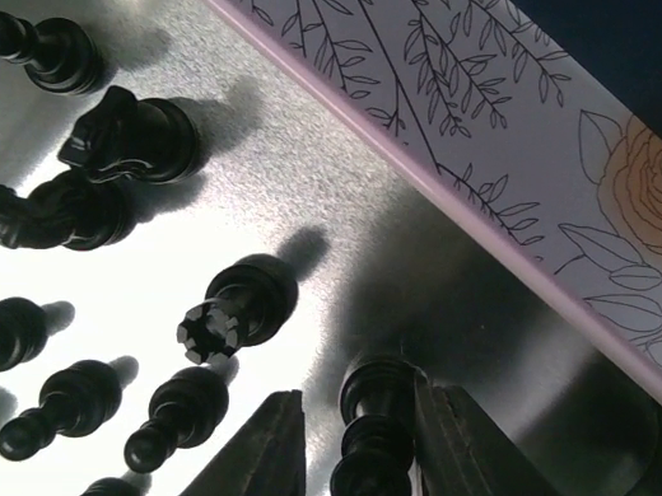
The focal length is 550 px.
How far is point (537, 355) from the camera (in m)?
0.118
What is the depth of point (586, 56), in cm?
11.0
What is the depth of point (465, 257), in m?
0.117
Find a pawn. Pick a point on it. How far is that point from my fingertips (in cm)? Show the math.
Where the fingertips would meet: at (371, 420), depth ≈ 9.5 cm
Pawn: at (82, 389), depth ≈ 11.9 cm
Ahead = object depth - fingertip depth = 11.9 - 9.5 = 2.4 cm
Right of the fingertips ≈ -6.3 cm
Down from the fingertips ≈ 0.2 cm
Total distance = √(ahead² + right² + down²) = √(2.4² + (-6.3)² + 0.2²) = 6.7 cm
